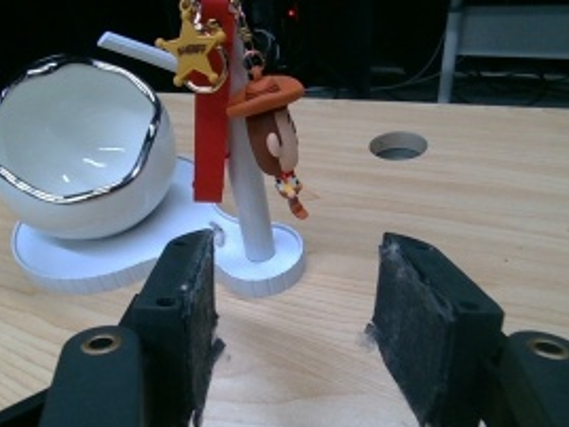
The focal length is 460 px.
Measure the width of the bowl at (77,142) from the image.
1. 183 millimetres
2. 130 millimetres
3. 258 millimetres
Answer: 2. 130 millimetres
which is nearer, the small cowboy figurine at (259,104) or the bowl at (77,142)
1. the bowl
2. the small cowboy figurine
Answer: 2. the small cowboy figurine
